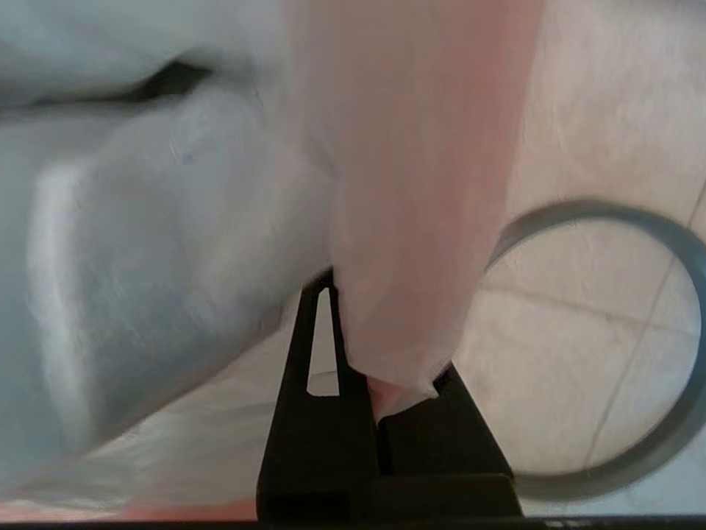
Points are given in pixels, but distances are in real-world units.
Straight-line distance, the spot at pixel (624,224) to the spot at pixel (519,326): 11.0 centimetres.
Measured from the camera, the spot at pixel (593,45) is 34.4 centimetres away.
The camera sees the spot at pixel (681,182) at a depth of 38.0 centimetres.
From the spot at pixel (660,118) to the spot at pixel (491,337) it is 20.2 centimetres.
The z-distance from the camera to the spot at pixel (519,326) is 39.0 centimetres.
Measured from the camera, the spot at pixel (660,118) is 36.5 centimetres away.
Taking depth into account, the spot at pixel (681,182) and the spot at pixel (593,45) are 12.6 centimetres apart.
